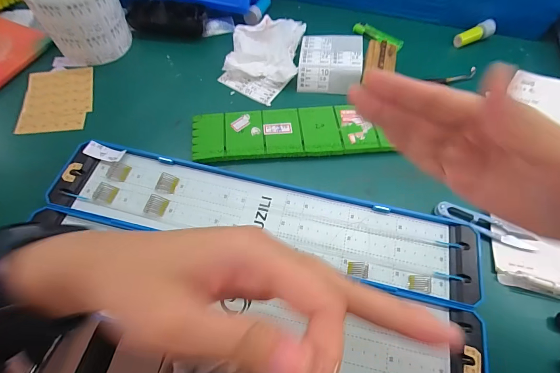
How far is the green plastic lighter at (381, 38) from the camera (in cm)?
46.4
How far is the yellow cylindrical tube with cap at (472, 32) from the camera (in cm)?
46.5
